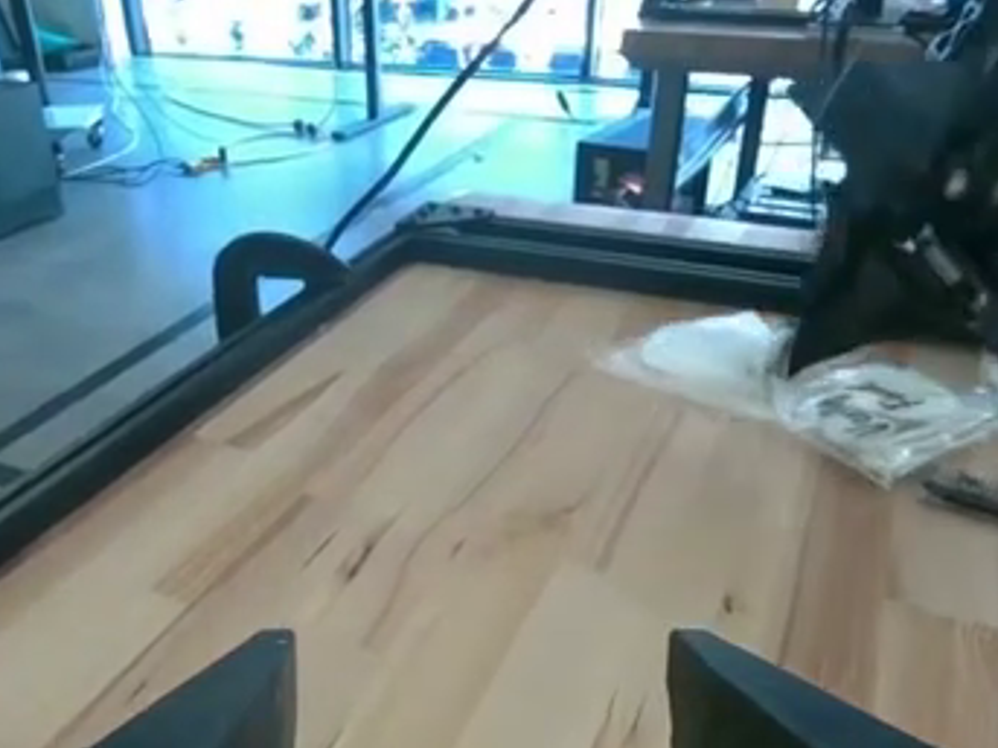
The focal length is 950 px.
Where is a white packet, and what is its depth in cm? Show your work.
Position in the image: (885, 420)
Edges: (777, 389), (963, 447)
Apparent size = √((963 - 777)² + (447 - 389)²) = 195 px
True size ≈ 9.8 cm
Depth = focal length · true size / apparent size = 950 · 9.8 / 195 = 47.7 cm
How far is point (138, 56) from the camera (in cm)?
508.9
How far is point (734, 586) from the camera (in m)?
0.399
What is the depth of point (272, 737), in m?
0.090
